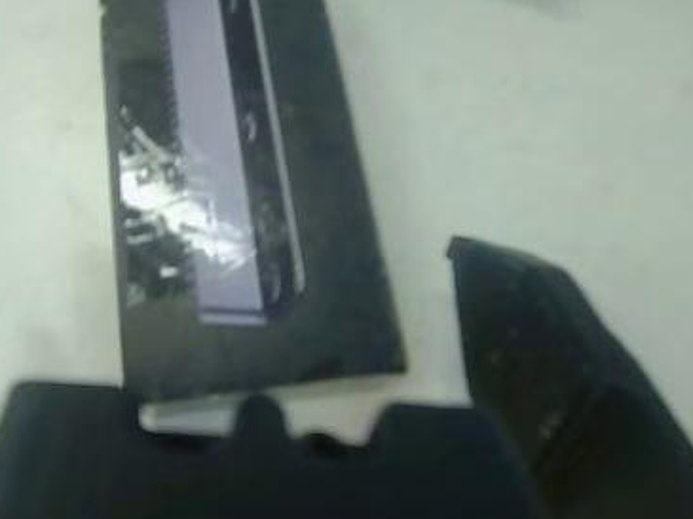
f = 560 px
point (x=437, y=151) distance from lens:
16 cm
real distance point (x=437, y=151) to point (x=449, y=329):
5 cm
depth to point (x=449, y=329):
14 cm
